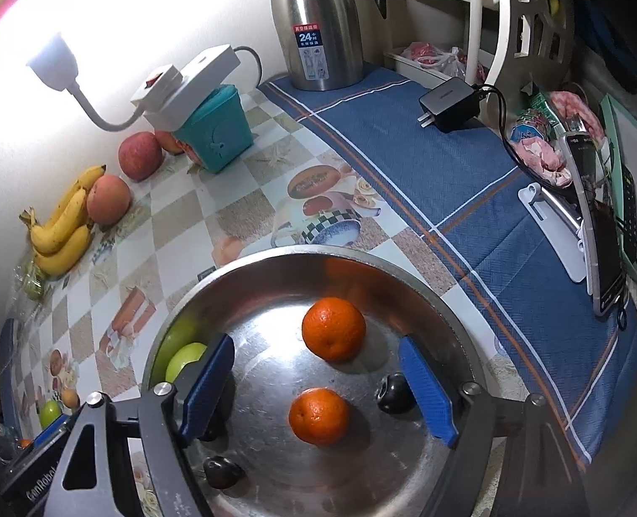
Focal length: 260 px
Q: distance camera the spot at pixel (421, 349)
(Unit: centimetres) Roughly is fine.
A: 9 centimetres.
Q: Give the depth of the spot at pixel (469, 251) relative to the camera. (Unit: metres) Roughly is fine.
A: 0.19 metres.
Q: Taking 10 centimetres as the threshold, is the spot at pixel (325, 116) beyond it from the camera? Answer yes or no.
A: Yes.
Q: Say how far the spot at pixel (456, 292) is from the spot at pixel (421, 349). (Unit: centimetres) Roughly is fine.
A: 10 centimetres.
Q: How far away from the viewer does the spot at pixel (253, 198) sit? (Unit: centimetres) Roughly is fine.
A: 25 centimetres.
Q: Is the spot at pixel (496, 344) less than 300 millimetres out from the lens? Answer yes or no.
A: Yes.
